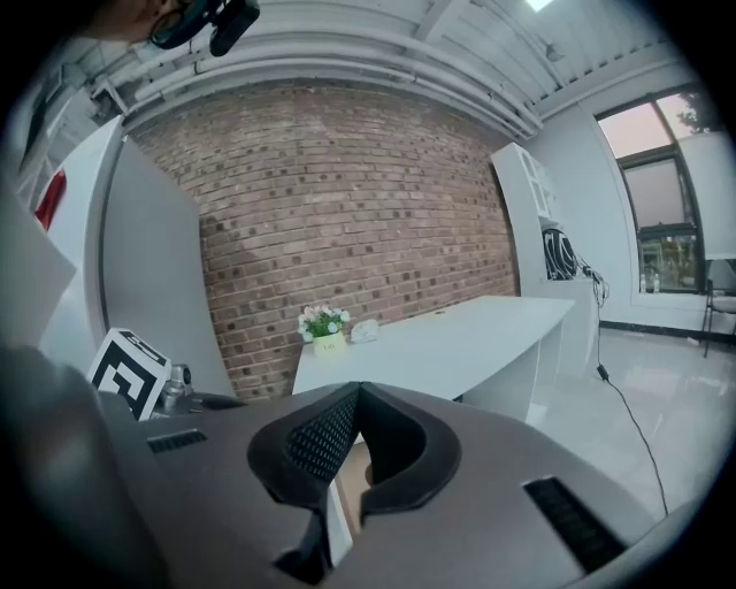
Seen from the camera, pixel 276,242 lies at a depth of 29 inches.
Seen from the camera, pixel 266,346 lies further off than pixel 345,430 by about 26 inches.
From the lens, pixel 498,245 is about 46 inches away.
